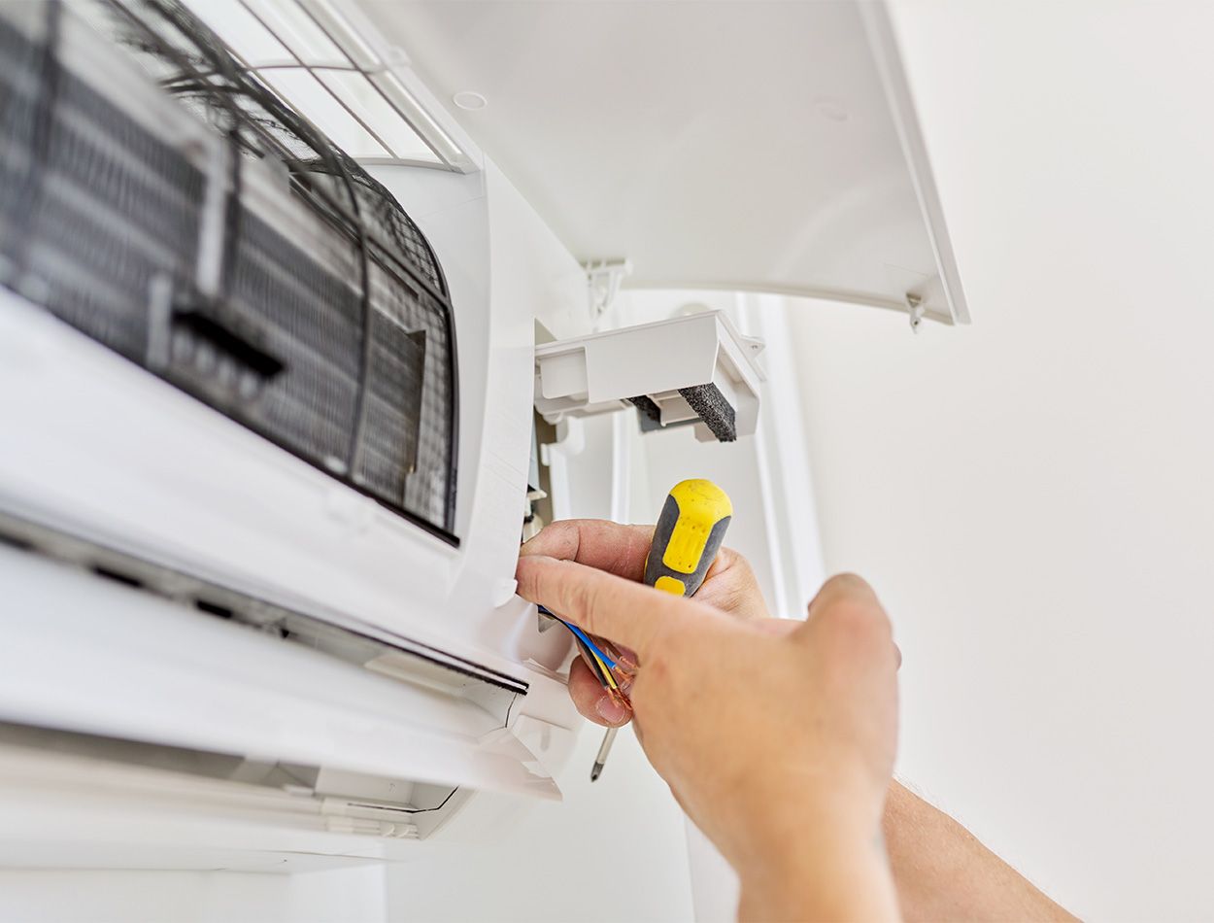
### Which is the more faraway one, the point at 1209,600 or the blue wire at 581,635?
point at 1209,600

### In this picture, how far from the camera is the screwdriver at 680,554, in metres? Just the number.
0.796

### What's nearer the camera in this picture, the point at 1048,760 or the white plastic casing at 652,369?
white plastic casing at 652,369

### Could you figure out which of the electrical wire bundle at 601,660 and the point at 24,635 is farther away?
electrical wire bundle at 601,660

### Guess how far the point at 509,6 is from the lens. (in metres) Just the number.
0.791

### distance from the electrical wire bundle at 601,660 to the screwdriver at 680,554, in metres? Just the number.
0.074

